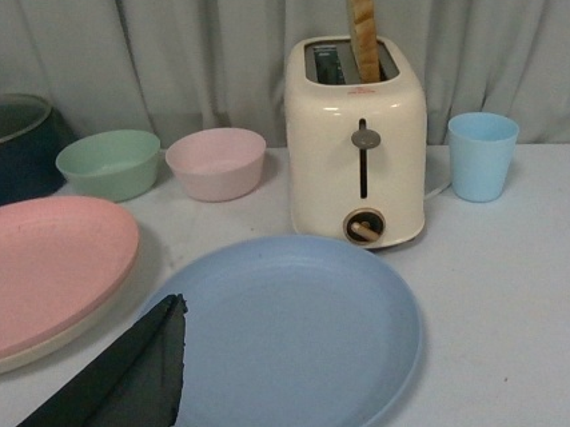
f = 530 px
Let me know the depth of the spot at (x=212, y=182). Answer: 23.7 in
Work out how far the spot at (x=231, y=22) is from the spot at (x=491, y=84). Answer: 12.7 in
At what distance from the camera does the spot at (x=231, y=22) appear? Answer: 23.7 in
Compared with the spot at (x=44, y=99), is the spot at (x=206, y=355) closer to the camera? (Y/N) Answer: Y
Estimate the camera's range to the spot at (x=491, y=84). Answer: 24.7 in
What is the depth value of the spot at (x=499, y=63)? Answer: 23.9 in
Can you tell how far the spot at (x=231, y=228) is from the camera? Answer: 22.8 in
